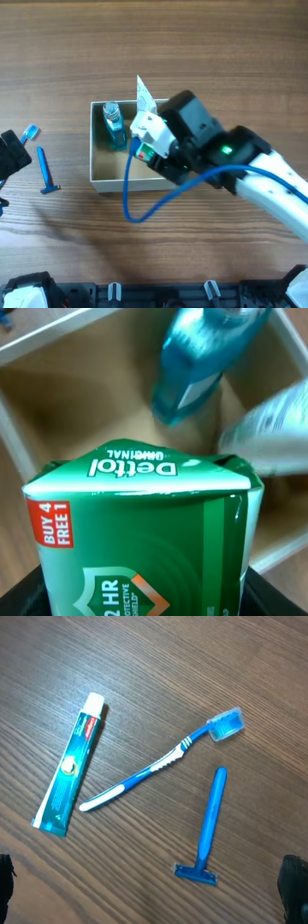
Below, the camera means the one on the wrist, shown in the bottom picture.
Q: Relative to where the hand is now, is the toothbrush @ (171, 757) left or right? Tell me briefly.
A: Measured against the claw, the toothbrush @ (171, 757) lies right.
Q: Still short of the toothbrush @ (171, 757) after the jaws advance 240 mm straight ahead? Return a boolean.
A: False
